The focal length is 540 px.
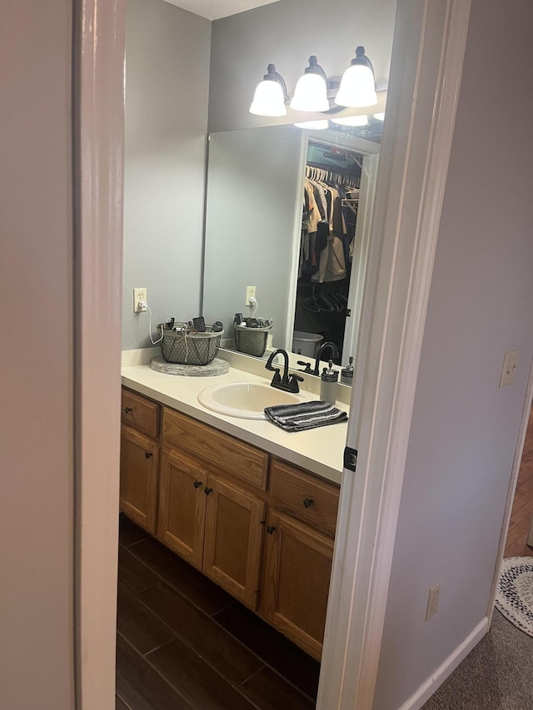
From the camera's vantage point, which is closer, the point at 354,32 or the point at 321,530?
the point at 321,530

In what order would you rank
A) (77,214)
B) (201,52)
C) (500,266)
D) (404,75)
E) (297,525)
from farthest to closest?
(201,52)
(297,525)
(500,266)
(404,75)
(77,214)

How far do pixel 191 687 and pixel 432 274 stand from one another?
1.56 m

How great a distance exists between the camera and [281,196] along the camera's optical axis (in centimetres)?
258

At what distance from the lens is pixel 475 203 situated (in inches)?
53.1

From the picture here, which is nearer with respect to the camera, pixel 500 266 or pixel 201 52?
pixel 500 266

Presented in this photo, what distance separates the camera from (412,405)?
52.6 inches

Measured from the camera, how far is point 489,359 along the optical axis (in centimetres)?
163

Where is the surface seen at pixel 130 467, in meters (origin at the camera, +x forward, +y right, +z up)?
(2.57, -0.65, -0.53)

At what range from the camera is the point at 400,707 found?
1.70 metres

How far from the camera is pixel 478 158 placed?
4.31 feet

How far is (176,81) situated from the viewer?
262 cm

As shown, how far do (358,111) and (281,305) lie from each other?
0.92 m

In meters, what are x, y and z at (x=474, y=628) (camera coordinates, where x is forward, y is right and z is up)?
(2.09, 0.80, -1.05)

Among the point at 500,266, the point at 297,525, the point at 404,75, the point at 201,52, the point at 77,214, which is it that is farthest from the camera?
the point at 201,52

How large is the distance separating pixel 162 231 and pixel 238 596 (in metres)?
1.73

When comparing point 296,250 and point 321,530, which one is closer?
point 321,530

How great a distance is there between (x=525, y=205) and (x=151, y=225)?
68.5 inches

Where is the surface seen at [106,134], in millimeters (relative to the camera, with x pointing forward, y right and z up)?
(597, -177, 244)

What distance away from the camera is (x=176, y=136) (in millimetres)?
2682

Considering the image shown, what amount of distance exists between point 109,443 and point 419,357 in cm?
85

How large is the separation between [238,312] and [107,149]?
224cm

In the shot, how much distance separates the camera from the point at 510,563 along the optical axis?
268 centimetres
